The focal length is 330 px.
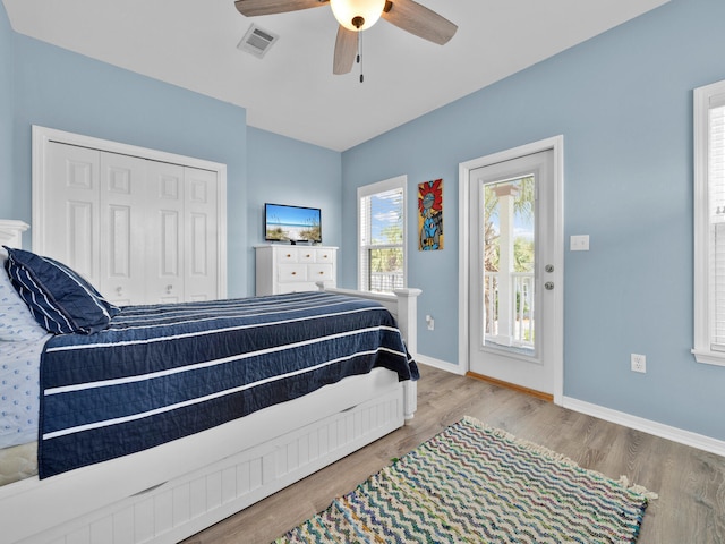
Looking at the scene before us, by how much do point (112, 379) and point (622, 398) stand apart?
2.93 m

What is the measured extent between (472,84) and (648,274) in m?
2.12

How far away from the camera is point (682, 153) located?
2023 millimetres

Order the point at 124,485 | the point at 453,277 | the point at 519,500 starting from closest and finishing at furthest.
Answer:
the point at 124,485, the point at 519,500, the point at 453,277

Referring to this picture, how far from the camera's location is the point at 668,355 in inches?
81.9

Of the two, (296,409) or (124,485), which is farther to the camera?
(296,409)

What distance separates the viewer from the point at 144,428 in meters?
1.16

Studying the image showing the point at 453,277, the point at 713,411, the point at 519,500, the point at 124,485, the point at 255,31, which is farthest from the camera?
the point at 453,277

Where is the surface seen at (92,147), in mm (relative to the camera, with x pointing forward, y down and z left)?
(2660, -1002, 2182)

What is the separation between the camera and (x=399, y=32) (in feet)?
7.65

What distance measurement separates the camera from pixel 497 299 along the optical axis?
3090mm

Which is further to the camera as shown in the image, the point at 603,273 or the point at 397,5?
the point at 603,273

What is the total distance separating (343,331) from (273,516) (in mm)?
875

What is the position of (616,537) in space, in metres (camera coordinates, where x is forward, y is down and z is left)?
(1.30, 1.05, -1.01)

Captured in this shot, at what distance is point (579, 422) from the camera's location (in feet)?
7.51

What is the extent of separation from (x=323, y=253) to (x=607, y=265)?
2.83m

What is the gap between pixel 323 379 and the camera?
5.56ft

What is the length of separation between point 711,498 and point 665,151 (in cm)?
192

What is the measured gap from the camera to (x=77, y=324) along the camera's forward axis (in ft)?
3.83

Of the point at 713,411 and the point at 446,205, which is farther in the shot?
the point at 446,205

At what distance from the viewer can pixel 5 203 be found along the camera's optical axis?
2.21m

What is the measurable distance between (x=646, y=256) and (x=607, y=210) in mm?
394

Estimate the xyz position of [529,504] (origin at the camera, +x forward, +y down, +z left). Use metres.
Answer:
(1.47, 1.04, -0.75)
